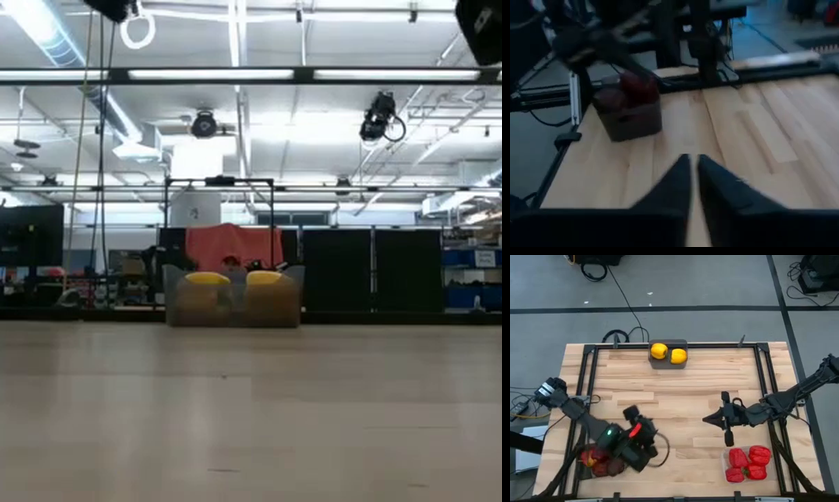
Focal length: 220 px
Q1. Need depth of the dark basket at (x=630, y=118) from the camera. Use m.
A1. 0.465 m

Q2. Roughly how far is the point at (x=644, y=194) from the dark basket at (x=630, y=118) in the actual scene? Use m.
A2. 0.162 m

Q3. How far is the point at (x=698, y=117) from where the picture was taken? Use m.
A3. 0.541 m

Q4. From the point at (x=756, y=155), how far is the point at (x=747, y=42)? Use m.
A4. 3.296 m

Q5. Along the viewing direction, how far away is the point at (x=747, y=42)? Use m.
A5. 3.325 m

